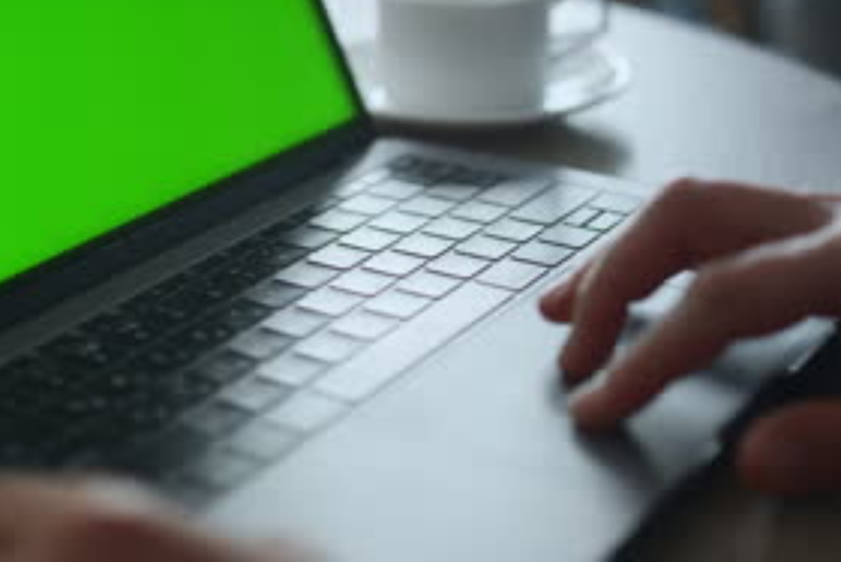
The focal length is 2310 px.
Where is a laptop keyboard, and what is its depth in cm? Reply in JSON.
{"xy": [277, 332], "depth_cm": 78.8}
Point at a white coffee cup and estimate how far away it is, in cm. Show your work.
Location: (476, 34)
Opposite edges: (379, 43), (605, 19)
Span in the image = sqrt((605 - 379)**2 + (43 - 19)**2) = 227 px
Actual span ~ 10.1 cm
Distance from the camera = focal length * actual span / span in the image = 2310 * 10.1 / 227 = 102.8 cm
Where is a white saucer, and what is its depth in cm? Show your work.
Location: (557, 97)
Opposite edges: (364, 97), (629, 82)
Span in the image = sqrt((629 - 364)**2 + (97 - 82)**2) = 265 px
Actual span ~ 12.4 cm
Distance from the camera = focal length * actual span / span in the image = 2310 * 12.4 / 265 = 108.1 cm
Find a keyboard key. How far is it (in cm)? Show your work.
Location: (409, 344)
Opposite edges: (277, 410), (503, 290)
Span in the image = sqrt((503 - 277)**2 + (410 - 290)**2) = 256 px
Actual span ~ 8.7 cm
Distance from the camera = focal length * actual span / span in the image = 2310 * 8.7 / 256 = 78.5 cm
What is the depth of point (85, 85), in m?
0.86
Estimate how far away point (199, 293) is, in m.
0.82
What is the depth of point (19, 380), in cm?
75.7
